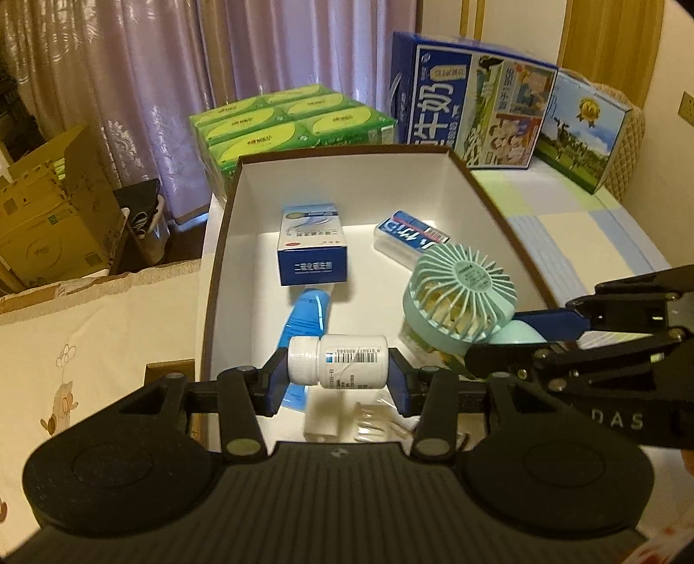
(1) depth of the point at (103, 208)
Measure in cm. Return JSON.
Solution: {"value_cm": 81.6}
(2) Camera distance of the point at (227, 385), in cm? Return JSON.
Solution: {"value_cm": 9.2}
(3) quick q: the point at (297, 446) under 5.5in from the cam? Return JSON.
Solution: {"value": true}
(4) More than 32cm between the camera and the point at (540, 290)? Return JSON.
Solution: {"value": false}
